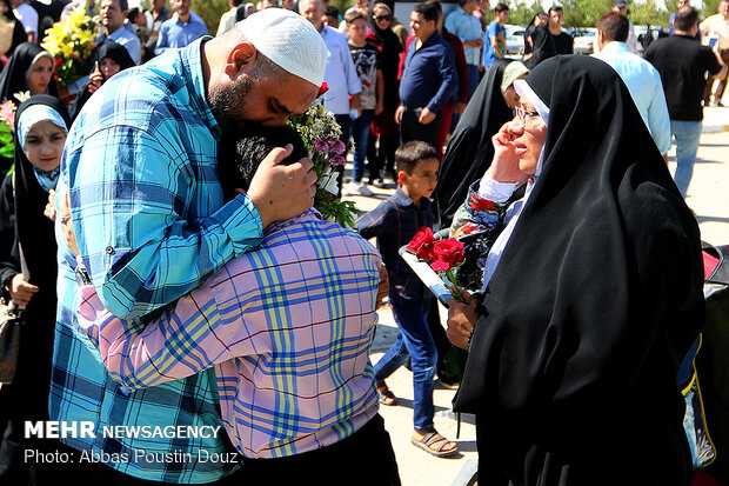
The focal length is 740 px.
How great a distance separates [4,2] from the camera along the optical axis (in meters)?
9.02

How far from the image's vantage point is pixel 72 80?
21.0 feet

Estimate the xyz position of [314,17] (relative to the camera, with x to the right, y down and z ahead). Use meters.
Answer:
(-0.54, -2.45, 8.02)

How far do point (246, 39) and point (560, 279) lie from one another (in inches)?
41.3

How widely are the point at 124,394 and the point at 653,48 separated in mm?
8591

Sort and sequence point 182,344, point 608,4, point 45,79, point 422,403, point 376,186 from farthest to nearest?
point 608,4, point 376,186, point 45,79, point 422,403, point 182,344

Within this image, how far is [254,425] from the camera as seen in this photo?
1.87 metres

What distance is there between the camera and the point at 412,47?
8.54 meters

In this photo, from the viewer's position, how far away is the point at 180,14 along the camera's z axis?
419 inches

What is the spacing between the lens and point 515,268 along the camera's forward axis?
2072 millimetres

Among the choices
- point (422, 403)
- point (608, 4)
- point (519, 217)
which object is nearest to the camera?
point (519, 217)

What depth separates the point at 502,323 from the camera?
6.76ft

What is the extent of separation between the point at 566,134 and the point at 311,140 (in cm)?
83

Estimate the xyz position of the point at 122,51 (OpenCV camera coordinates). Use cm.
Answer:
(-207, -164, 631)

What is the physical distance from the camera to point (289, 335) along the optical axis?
1827 millimetres

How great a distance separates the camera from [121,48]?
6316mm

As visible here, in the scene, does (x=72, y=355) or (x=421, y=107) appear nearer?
(x=72, y=355)

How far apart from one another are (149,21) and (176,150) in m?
13.0

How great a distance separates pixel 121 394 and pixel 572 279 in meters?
1.24

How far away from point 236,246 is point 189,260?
0.12m

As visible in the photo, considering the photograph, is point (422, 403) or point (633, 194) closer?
point (633, 194)

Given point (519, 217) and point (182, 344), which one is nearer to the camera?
point (182, 344)

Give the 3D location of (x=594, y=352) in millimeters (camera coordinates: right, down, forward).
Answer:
(585, 278, 1877)
